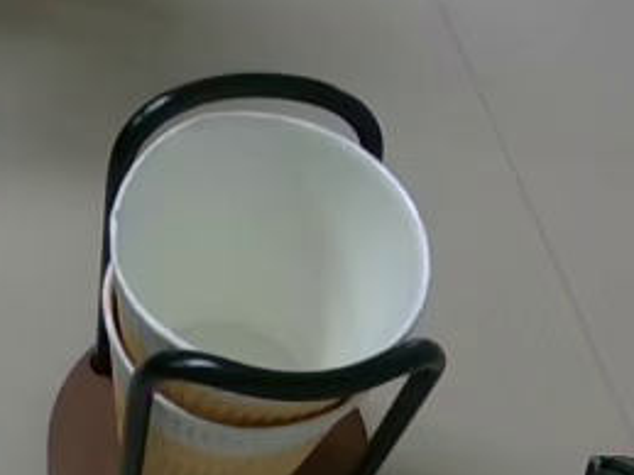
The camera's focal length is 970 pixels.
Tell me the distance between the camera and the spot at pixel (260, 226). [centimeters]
roughly 25.5 centimeters

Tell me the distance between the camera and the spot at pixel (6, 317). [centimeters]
roughly 31.2 centimeters

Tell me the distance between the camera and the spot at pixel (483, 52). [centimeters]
roughly 44.5 centimeters

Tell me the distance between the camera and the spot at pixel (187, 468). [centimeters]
roughly 23.6 centimeters

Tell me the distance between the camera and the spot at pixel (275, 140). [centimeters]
roughly 23.9 centimeters

